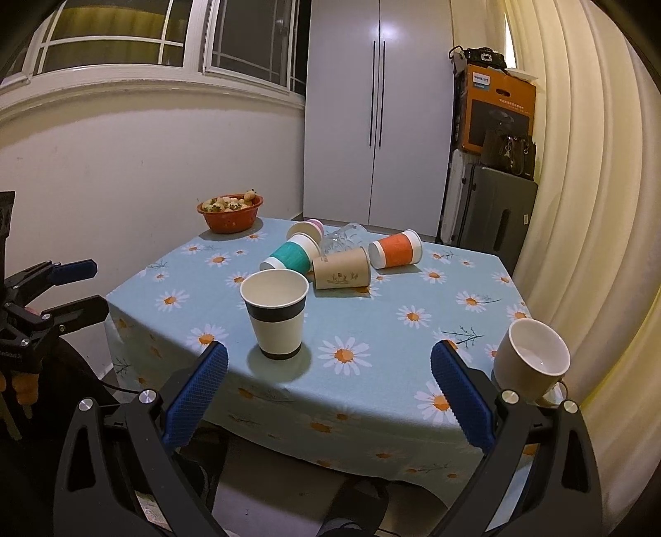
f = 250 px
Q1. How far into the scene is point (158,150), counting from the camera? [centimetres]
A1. 64.0 cm

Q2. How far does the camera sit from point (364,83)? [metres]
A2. 1.315 m

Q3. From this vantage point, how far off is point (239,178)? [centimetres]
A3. 114.3 cm

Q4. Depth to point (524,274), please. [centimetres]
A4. 101.7 cm

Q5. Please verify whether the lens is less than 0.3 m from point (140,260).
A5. no

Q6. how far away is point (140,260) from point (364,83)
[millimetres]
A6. 1628 mm

